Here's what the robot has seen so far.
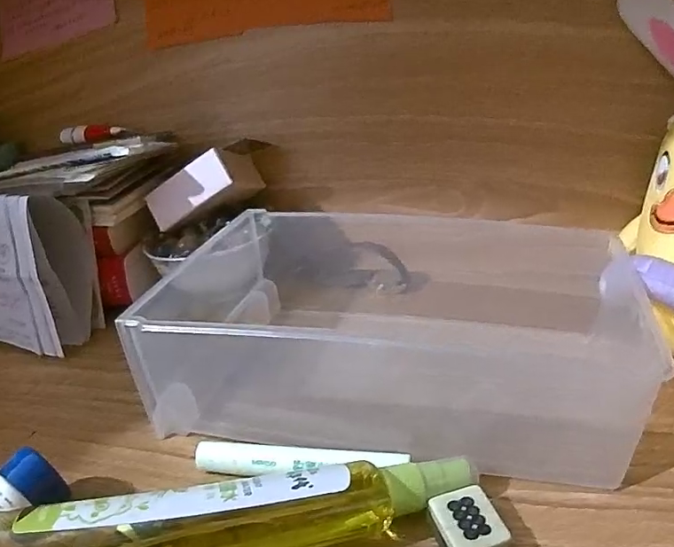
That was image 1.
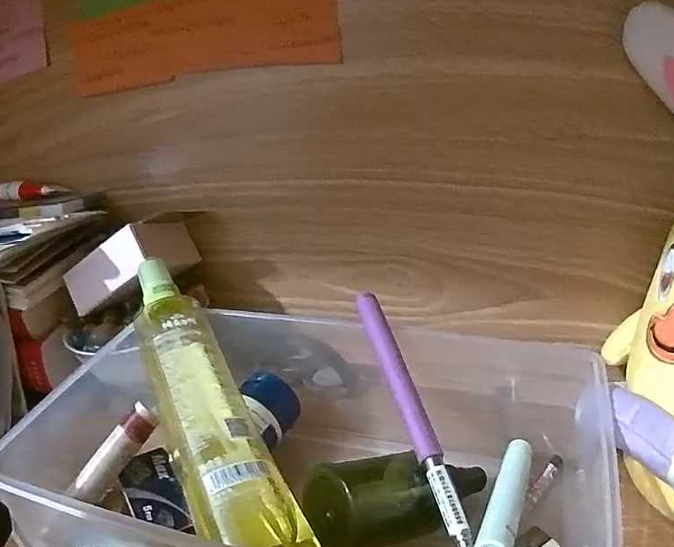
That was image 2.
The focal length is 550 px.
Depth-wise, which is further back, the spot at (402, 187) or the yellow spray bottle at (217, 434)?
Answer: the spot at (402, 187)
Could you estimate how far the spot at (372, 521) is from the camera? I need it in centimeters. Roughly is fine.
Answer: roughly 20 cm
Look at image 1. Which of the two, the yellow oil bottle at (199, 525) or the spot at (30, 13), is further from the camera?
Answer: the spot at (30, 13)
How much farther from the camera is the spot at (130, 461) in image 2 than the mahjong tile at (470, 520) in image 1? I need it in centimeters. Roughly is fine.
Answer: 4 cm
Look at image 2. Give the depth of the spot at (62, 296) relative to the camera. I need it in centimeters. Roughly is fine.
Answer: roughly 37 cm
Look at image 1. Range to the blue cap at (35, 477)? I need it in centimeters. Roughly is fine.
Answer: roughly 22 cm
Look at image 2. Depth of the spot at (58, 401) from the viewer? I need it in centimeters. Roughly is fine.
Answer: roughly 24 cm
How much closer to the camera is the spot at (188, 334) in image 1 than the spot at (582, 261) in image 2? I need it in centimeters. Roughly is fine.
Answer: 8 cm
